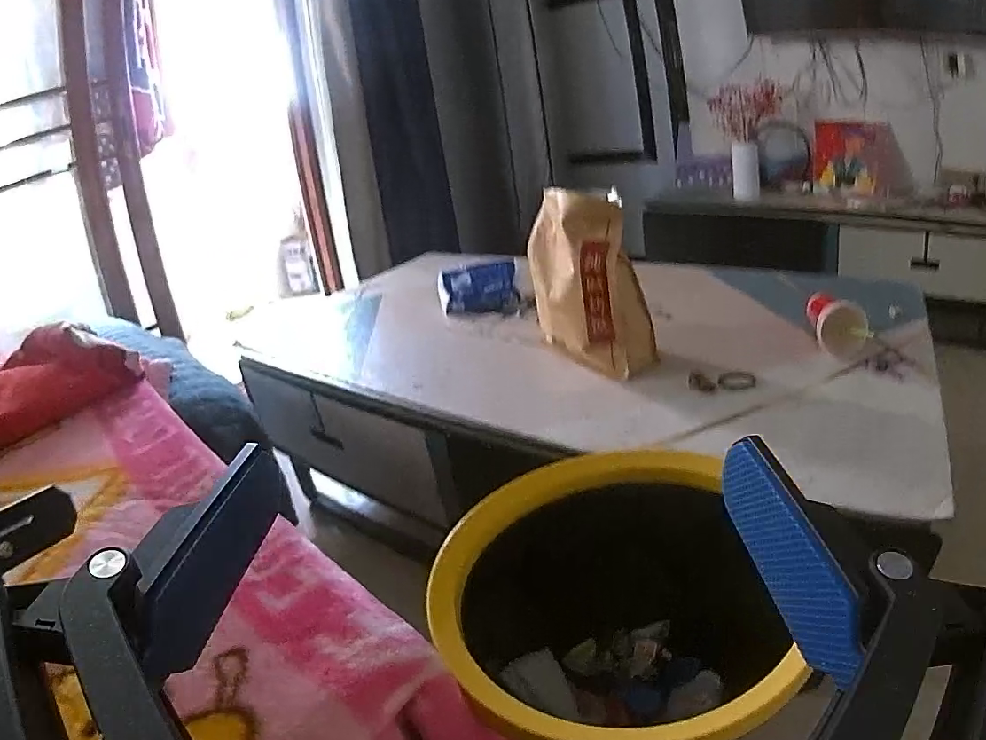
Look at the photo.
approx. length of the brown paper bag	26 cm
